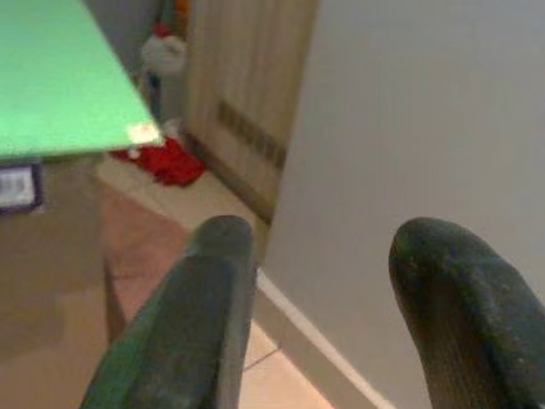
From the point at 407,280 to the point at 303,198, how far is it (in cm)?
74.7

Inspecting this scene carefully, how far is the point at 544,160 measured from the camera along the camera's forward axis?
52.4 centimetres

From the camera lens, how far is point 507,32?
514 millimetres

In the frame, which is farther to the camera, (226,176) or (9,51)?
(226,176)

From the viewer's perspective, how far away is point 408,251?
0.092 metres

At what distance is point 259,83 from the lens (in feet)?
3.400

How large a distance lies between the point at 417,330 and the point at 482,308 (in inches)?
0.99

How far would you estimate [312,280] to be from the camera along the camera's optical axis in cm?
87.7

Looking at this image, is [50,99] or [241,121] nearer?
[50,99]

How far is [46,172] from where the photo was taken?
0.480 meters

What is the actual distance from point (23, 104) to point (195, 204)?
2.475 ft

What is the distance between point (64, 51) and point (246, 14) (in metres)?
0.521

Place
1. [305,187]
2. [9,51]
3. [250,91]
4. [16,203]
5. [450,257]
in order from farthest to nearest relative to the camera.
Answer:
[250,91], [305,187], [9,51], [16,203], [450,257]

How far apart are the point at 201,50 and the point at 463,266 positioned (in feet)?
3.758

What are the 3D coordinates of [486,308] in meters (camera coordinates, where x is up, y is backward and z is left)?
(-0.014, -0.067, -0.028)

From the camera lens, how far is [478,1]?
527 mm

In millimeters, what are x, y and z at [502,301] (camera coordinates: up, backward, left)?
(-13, -68, -30)

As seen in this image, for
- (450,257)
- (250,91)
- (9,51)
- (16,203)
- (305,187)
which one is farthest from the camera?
(250,91)

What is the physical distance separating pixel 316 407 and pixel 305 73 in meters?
0.554

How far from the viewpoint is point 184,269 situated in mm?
76

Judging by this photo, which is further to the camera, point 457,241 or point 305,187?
point 305,187

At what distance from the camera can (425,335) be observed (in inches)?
3.45

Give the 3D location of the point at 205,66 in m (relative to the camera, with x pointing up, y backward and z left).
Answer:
(0.307, -1.156, 0.147)
